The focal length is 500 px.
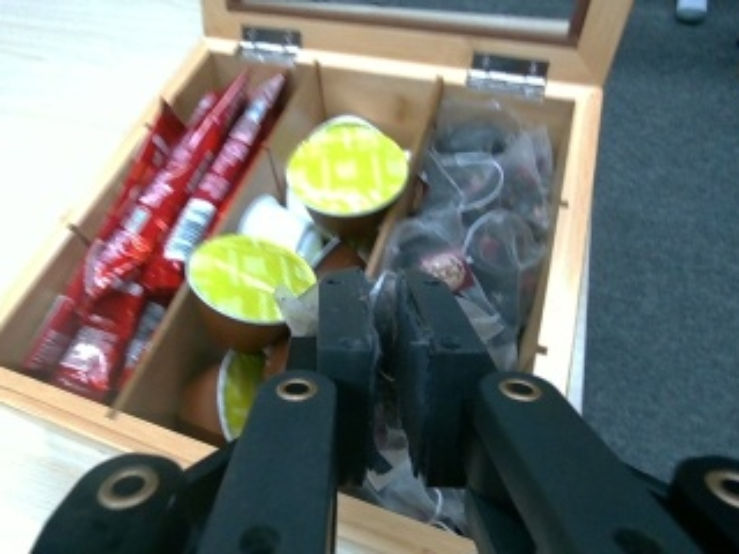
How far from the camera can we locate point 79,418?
0.569 ft

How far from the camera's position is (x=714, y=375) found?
2.956 feet

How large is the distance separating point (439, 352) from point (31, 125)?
42.8 centimetres

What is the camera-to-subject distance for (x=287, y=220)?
0.245m

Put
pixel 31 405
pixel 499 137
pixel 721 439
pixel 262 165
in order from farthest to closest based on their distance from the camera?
pixel 721 439 → pixel 499 137 → pixel 262 165 → pixel 31 405

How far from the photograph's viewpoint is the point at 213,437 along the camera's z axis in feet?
0.630

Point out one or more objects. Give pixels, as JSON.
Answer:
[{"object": "clear tea-bag sachet", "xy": [386, 303]}]

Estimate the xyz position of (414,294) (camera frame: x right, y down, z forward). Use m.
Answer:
(0.008, 0.003, 0.096)

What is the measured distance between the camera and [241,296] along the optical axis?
188mm

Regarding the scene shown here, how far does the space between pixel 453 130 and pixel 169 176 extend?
0.145 m

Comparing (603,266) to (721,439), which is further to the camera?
(603,266)

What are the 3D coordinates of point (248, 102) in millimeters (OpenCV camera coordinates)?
(-66, -95, 268)

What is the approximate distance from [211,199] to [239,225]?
1.7 centimetres

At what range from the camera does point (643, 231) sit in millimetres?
1060

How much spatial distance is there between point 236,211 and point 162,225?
0.034 m

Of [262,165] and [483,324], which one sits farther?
[262,165]

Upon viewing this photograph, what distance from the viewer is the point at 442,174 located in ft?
0.799

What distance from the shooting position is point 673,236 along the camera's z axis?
1.050 m
